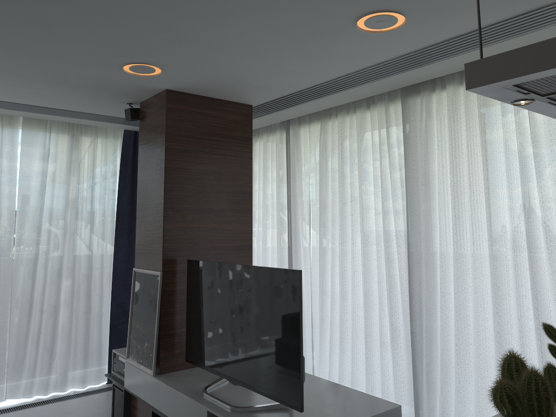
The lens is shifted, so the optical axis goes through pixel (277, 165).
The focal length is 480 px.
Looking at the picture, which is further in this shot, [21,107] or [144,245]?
[21,107]

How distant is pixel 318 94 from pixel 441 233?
4.53 feet

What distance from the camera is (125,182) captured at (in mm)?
5018

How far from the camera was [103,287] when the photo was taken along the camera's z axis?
4.80 metres

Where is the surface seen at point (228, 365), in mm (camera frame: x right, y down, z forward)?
(-305, 1225, 2946)

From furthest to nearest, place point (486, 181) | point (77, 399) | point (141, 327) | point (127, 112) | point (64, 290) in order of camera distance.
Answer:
point (64, 290)
point (77, 399)
point (127, 112)
point (141, 327)
point (486, 181)

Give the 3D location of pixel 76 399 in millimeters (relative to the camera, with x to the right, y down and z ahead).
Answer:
(-1805, 2095, 4291)

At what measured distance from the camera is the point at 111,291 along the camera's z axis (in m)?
4.82

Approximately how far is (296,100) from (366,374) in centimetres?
225

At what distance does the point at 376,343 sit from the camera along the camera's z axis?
3.79m

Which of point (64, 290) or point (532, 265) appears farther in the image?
point (64, 290)

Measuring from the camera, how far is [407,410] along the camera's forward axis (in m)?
3.49

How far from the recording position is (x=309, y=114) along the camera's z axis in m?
4.59

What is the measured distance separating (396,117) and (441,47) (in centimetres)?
102

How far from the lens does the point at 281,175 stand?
15.8 feet

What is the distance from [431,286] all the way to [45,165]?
358 centimetres

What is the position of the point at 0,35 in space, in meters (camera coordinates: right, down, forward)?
(-1.50, -0.71, 2.59)

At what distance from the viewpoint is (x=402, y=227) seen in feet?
12.0

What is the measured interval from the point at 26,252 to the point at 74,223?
0.48 m

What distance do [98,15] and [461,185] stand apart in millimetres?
2476

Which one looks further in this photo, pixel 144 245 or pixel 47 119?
pixel 47 119

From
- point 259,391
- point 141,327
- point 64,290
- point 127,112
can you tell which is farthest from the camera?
point 64,290

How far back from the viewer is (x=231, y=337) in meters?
2.94
